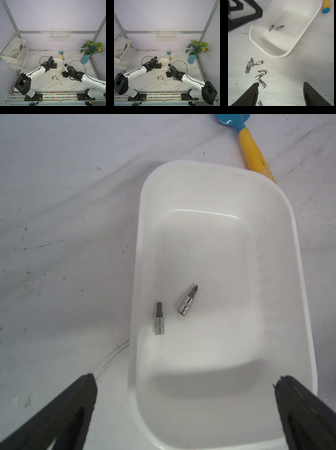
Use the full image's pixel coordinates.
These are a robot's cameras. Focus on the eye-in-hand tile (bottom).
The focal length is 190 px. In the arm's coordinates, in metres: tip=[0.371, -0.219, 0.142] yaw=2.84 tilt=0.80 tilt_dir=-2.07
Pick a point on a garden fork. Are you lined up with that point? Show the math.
Garden fork: at (256, 151)
Spot straight below the gripper: (168, 363)
Error right in the picture ≈ 0.117 m
Error up in the picture ≈ 0.270 m
Picture right, in the arm's axes = (cos(yaw), sin(yaw)) = (cos(2.84), sin(2.84)) = (-0.955, 0.297)
Picture up, in the arm's axes = (-sin(yaw), cos(yaw)) = (-0.297, -0.955)
Move = error right * picture right + error up * picture up = 0.117 * (-0.955, 0.297) + 0.270 * (-0.297, -0.955) = (-0.192, -0.223) m
Goal = tip + move = (0.371, -0.219) + (-0.192, -0.223) = (0.179, -0.442) m
Distance to move = sqrt((-0.192)^2 + (-0.223)^2) = 0.294 m
Lined up (within 0.02 m)? 0.294 >= 0.02, so no
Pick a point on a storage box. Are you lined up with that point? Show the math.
Storage box: at (282, 289)
Spot straight below the gripper: (168, 363)
Error right in the picture ≈ 0.122 m
Error up in the picture ≈ 0.073 m
Picture right, in the arm's axes = (cos(yaw), sin(yaw)) = (cos(2.84), sin(2.84)) = (-0.955, 0.297)
Picture up, in the arm's axes = (-sin(yaw), cos(yaw)) = (-0.297, -0.955)
Move = error right * picture right + error up * picture up = 0.122 * (-0.955, 0.297) + 0.073 * (-0.297, -0.955) = (-0.138, -0.033) m
Goal = tip + move = (0.371, -0.219) + (-0.138, -0.033) = (0.233, -0.252) m
Distance to move = sqrt((-0.138)^2 + (-0.033)^2) = 0.142 m
Lined up (within 0.02 m)? 0.142 >= 0.02, so no
